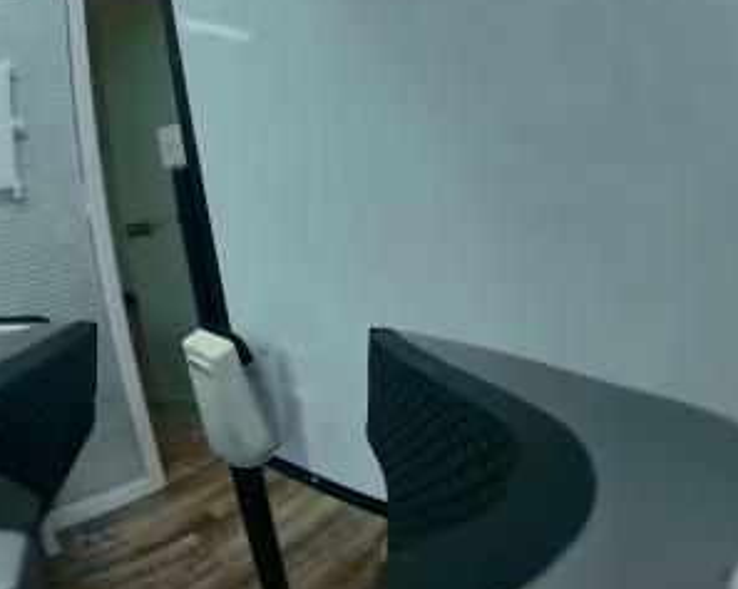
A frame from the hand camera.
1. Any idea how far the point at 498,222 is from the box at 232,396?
About 9.0 inches
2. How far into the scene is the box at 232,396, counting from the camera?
About 11.8 inches
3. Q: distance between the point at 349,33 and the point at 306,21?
About 1.5 inches
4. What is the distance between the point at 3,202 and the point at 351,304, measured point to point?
About 48.3 inches
